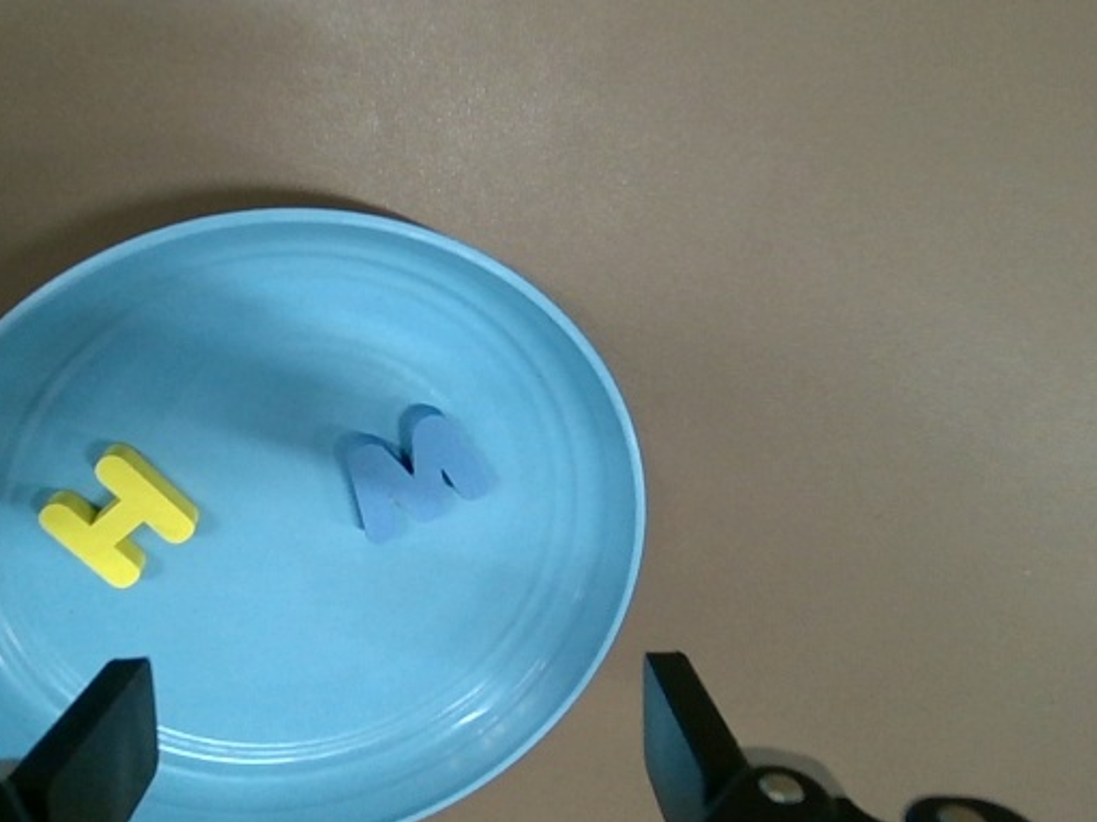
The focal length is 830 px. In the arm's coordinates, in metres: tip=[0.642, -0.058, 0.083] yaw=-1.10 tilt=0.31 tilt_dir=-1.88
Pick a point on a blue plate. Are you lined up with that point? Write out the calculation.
Blue plate: pixel (353, 681)
Going straight down, the gripper lands at: (351, 483)
Error right in the picture ≈ -0.004 m
Error up in the picture ≈ -0.069 m
Picture right, in the arm's axes = (cos(yaw), sin(yaw)) = (cos(-1.10), sin(-1.10)) = (0.454, -0.891)
Picture up, in the arm's axes = (-sin(yaw), cos(yaw)) = (0.891, 0.454)
Move = error right × picture right + error up × picture up = -0.004 × (0.454, -0.891) + (-0.069) × (0.891, 0.454) = (-0.063, -0.028) m
Target = tip + move = (0.642, -0.058) + (-0.063, -0.028) = (0.579, -0.086) m
Length of the move = √((-0.063)² + (-0.028)²) = 0.069 m
Lined up (within 0.02 m)? 0.069 ≥ 0.02, so no
